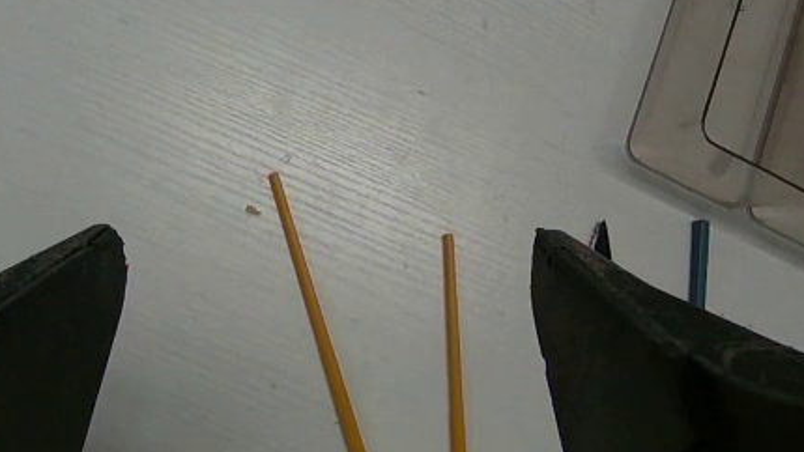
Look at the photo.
Measured at the fingertips, my distance to the thin blue-grey stick at (x=698, y=230) is 30.2 centimetres.
